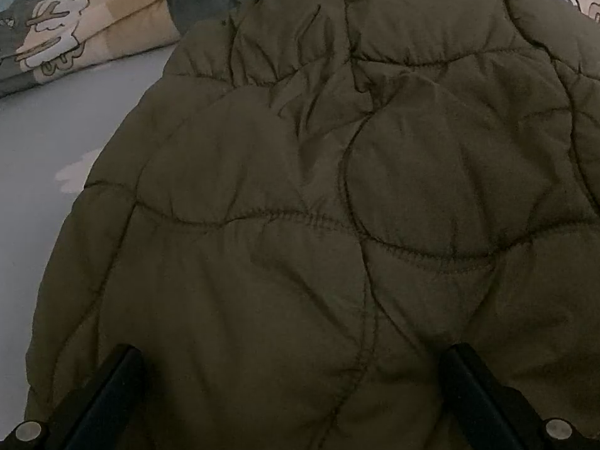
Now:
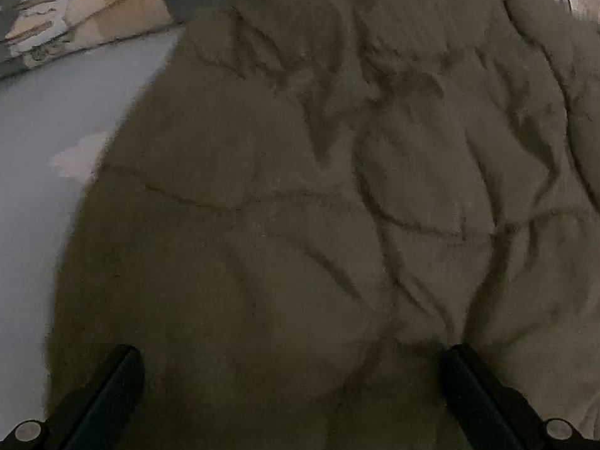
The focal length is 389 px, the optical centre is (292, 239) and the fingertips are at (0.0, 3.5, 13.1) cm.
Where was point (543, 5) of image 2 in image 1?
[548, 8]
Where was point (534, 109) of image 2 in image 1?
[536, 116]
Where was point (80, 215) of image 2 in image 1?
[67, 229]
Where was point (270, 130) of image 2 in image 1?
[255, 142]
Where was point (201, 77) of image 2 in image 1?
[193, 89]
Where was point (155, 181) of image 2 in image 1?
[137, 195]
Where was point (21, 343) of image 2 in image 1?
[14, 353]
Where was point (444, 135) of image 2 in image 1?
[436, 145]
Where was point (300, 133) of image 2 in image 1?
[287, 145]
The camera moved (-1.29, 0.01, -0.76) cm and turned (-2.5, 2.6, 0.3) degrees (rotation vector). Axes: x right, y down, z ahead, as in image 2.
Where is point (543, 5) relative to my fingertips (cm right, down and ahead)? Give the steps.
In image 1: (548, 8)
Lens distortion: too large to triangulate
Depth by eye ~ 16.3 cm
Right of the camera ~ 14.9 cm
Down from the camera ~ -13.9 cm
Offset = (right, down, depth) - fingertips = (14.9, -13.9, 16.3) - (0.0, 3.5, 13.1) = (14.9, -17.4, 3.2) cm
Between the fingers? no
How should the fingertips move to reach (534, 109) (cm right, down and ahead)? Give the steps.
In image 1: (536, 116)
Lens distortion: too large to triangulate
Depth by eye ~ 14.1 cm
Right of the camera ~ 10.8 cm
Down from the camera ~ -5.8 cm
Offset = (right, down, depth) - fingertips = (10.8, -5.8, 14.1) - (0.0, 3.5, 13.1) = (10.8, -9.3, 1.0) cm
Between the fingers? no
